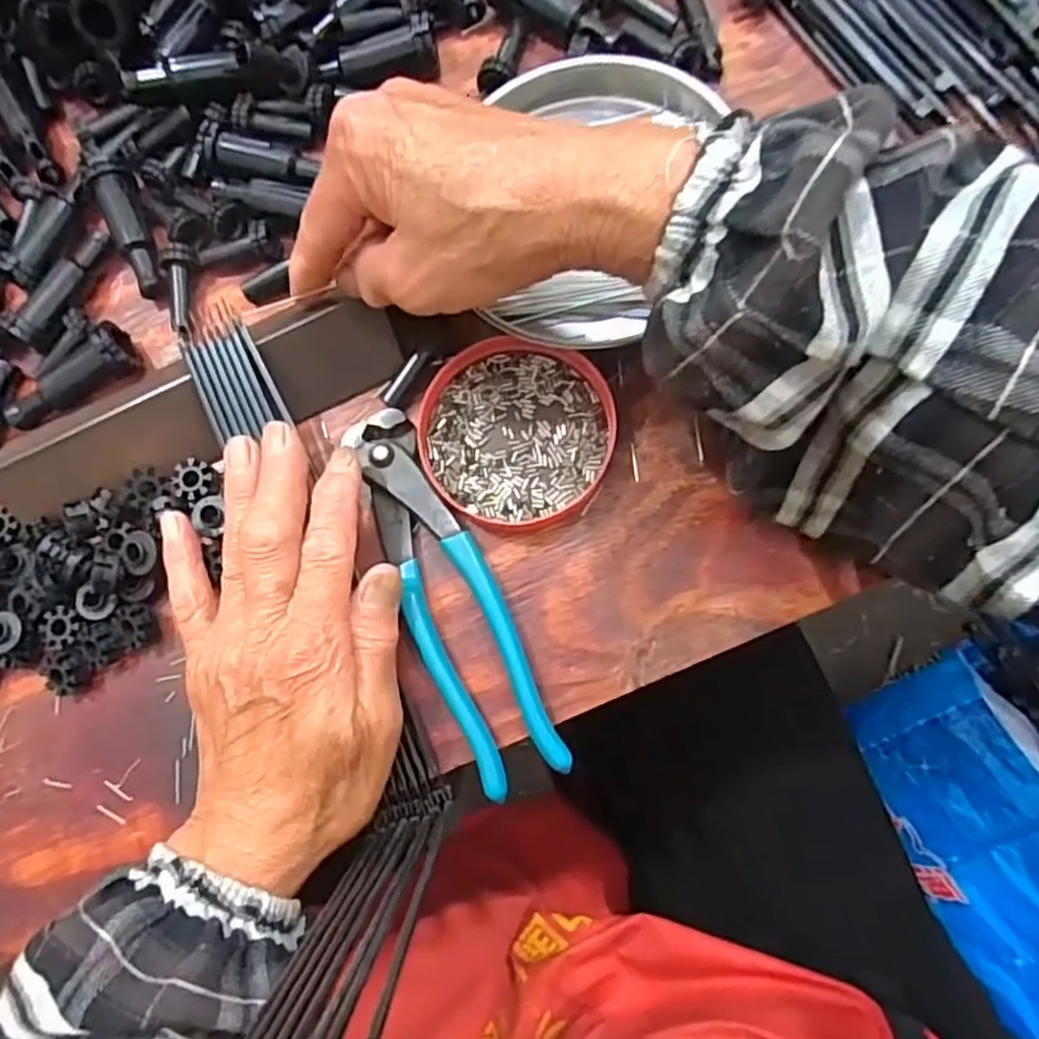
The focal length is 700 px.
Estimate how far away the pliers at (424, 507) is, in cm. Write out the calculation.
Edge pixels: (389, 412), (558, 773)
Actual size parallel to the image plane ≈ 16.4 cm
Size in pixels = √((558 - 389)² + (773 - 412)²) = 399 px
Distance from the camera = focal length × actual size / size in pixels = 700 × 16.4 / 399 = 28.8 cm
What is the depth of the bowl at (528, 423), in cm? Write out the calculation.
Edge pixels: (417, 434), (617, 434)
Actual size parallel to the image plane ≈ 8.4 cm
Size in pixels = 617 - 417 = 200 px
Distance from the camera = focal length × actual size / size in pixels = 700 × 8.4 / 200 = 29.4 cm
